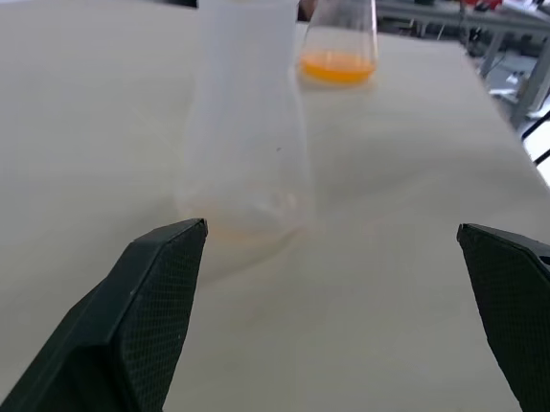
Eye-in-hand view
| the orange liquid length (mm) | 87 |
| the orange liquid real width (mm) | 33 |
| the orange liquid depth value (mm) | 433 |
